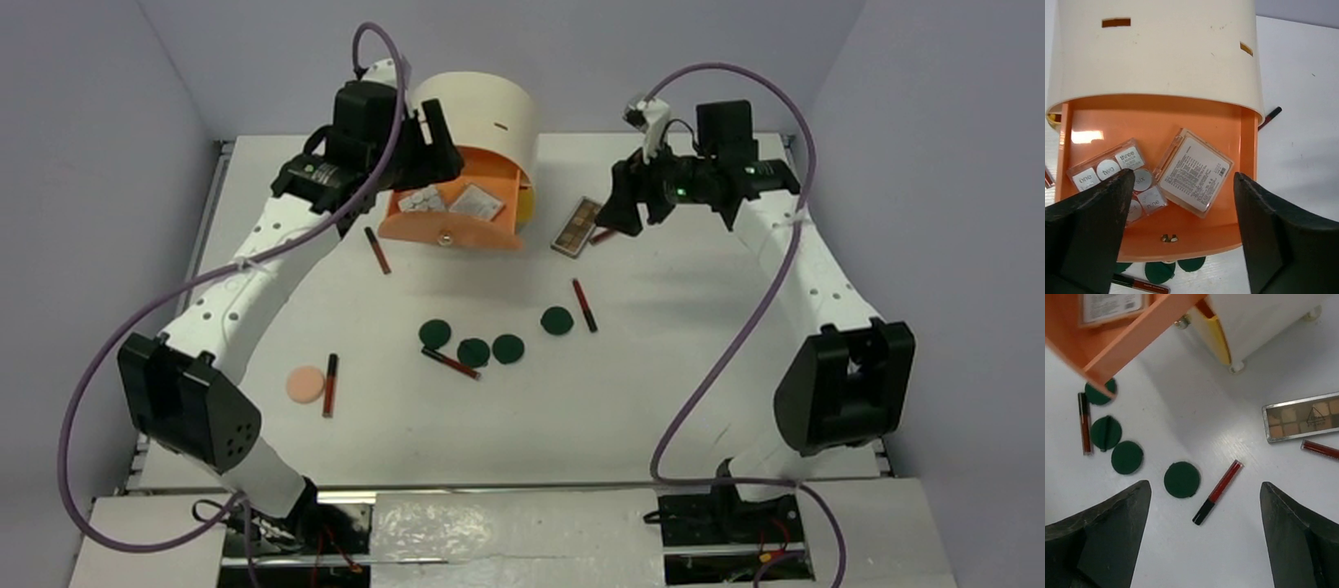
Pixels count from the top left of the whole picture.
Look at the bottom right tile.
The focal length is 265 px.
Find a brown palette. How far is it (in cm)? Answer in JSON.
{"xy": [1316, 414], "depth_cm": 34.6}
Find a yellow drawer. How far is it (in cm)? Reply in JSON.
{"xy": [1219, 341], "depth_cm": 24.1}
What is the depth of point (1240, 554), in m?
0.350
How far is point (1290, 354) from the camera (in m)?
0.369
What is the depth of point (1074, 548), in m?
0.070
